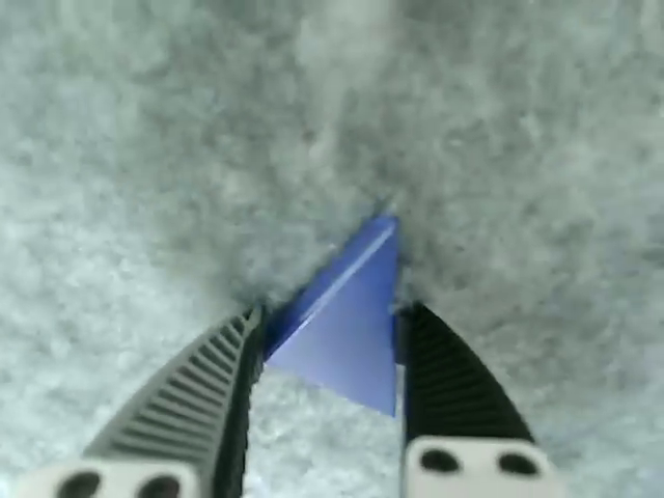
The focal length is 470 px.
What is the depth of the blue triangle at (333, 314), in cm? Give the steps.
Real span ≈ 2.8 cm
Endpoints: (276, 313), (391, 315)
Span in pixels = √((391 - 276)² + (315 - 313)²) = 115 px
Depth = focal length × real span / span in pixels = 470 × 2.8 / 115 = 11.4 cm
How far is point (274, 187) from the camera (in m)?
0.096
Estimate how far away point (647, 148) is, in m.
0.101
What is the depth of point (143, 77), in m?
0.082
